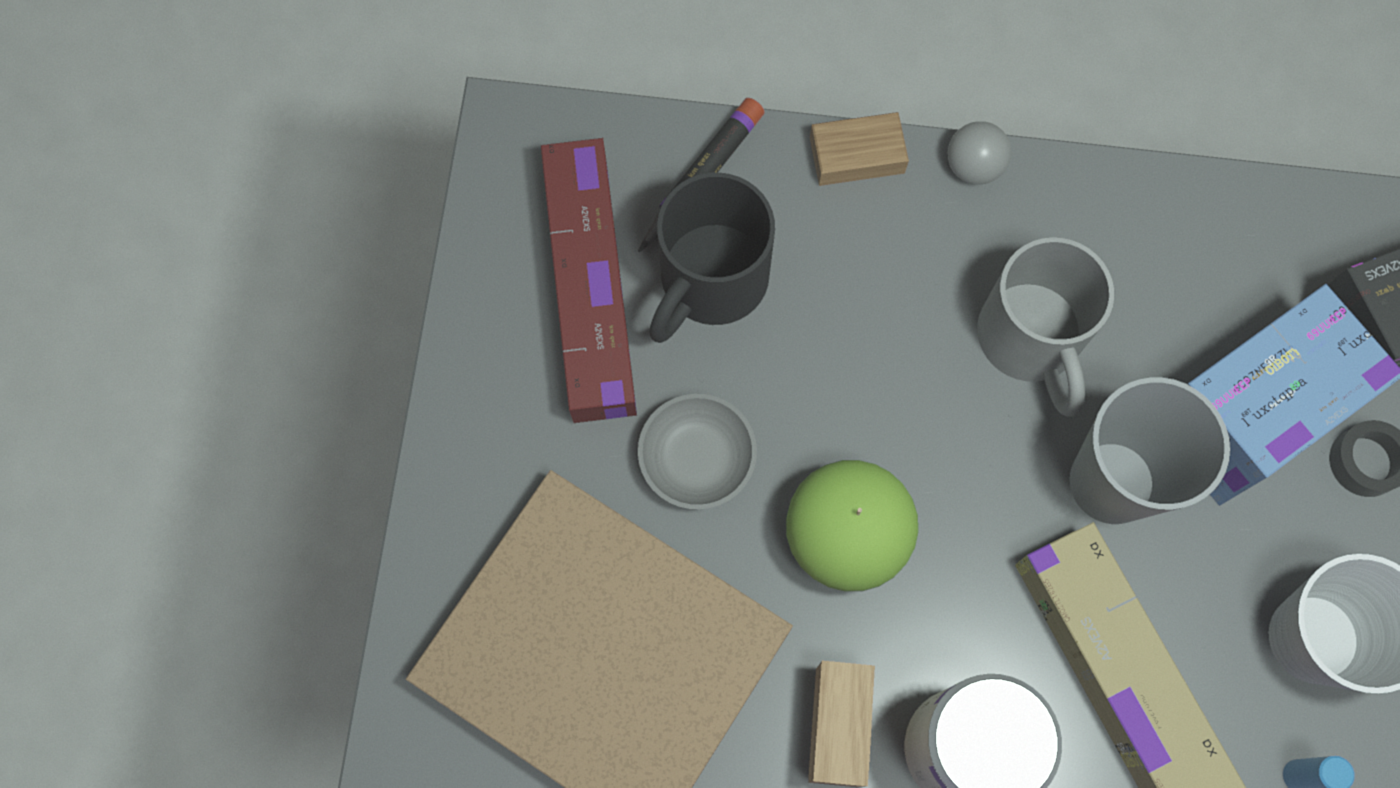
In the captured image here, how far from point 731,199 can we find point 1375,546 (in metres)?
0.474

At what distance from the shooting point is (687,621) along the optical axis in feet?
3.001

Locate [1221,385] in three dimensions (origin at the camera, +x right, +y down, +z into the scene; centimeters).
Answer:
(31.6, -0.5, 89.1)

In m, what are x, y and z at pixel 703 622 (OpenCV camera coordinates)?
(0.002, 0.142, 0.915)

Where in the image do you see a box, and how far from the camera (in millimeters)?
(599,648), 910 millimeters

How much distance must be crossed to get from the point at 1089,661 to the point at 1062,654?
41 mm

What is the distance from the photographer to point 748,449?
0.953 meters

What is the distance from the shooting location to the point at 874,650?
3.061ft

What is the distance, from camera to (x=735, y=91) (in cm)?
178.9

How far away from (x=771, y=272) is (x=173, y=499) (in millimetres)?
934

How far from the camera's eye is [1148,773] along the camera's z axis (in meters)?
0.875

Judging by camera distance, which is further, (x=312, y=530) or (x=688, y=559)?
(x=312, y=530)

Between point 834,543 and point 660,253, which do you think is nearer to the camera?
point 834,543

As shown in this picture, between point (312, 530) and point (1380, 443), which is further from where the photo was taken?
point (312, 530)

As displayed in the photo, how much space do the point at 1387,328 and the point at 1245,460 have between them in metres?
0.126

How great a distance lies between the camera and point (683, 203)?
3.131 ft

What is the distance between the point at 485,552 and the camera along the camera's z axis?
0.951m

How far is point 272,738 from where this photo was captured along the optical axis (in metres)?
1.580
